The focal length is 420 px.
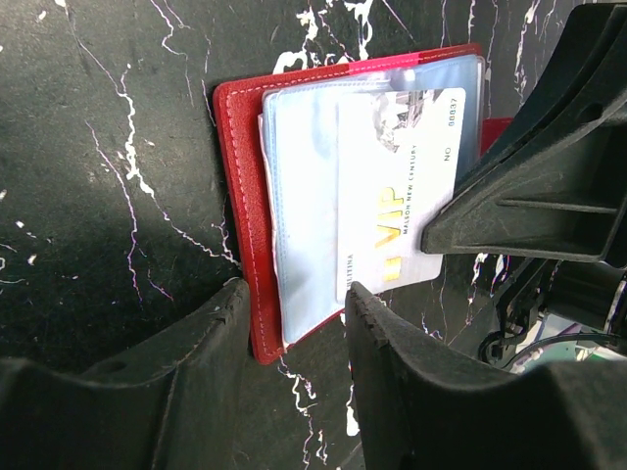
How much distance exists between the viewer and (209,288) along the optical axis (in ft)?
0.459

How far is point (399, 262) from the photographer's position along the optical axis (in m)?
0.190

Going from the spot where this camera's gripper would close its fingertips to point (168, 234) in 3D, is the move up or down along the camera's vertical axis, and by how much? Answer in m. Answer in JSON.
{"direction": "up", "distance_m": 0.019}

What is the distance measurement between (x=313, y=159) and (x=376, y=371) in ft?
0.268

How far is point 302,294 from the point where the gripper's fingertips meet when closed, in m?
0.014

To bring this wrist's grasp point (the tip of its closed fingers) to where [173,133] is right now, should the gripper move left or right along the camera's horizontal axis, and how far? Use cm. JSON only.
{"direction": "left", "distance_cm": 3.3}

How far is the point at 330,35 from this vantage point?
0.149m

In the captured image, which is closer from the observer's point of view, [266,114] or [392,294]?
[266,114]

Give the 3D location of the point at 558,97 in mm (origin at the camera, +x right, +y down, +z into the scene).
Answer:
(102, -57, 178)

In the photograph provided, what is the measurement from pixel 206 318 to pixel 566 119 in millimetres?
157

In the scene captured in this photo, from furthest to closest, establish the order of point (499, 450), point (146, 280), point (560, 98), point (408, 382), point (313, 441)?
point (313, 441), point (560, 98), point (146, 280), point (408, 382), point (499, 450)

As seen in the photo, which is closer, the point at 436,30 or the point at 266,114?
the point at 266,114

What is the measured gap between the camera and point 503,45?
0.792 ft

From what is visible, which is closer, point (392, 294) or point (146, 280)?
point (146, 280)

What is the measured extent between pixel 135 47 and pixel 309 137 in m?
0.059

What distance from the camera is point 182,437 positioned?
67 mm

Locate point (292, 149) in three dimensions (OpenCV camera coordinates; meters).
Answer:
(-0.007, -0.028, 0.139)

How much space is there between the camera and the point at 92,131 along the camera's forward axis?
0.102 metres

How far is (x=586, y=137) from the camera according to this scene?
17.4 centimetres

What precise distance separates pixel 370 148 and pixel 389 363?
4.01 inches

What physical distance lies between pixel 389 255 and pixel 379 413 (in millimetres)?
107

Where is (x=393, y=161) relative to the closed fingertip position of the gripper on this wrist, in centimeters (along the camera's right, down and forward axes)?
(3.8, -4.9, 2.1)

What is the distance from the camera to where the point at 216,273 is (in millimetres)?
140

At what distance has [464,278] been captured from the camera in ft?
0.950

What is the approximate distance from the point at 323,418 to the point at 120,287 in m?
0.136

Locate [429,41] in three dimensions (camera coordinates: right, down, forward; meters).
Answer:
(0.052, -0.087, 0.191)

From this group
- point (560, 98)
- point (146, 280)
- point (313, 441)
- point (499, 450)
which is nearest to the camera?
point (499, 450)
